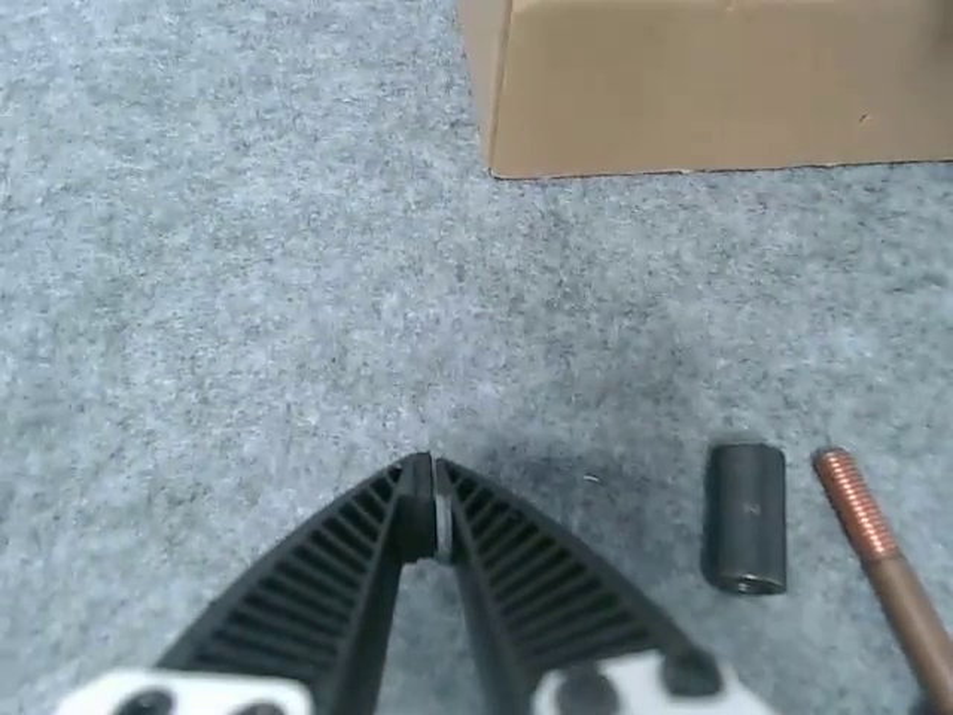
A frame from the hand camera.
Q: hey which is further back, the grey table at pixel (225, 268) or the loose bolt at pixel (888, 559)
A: The grey table, I'd say.
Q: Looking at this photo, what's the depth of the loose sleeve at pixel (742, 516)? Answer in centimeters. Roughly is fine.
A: The depth is 16 cm.
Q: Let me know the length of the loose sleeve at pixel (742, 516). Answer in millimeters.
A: Roughly 36 mm at its longest.
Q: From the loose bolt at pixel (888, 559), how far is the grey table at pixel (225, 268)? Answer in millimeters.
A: Estimated: 193 mm.
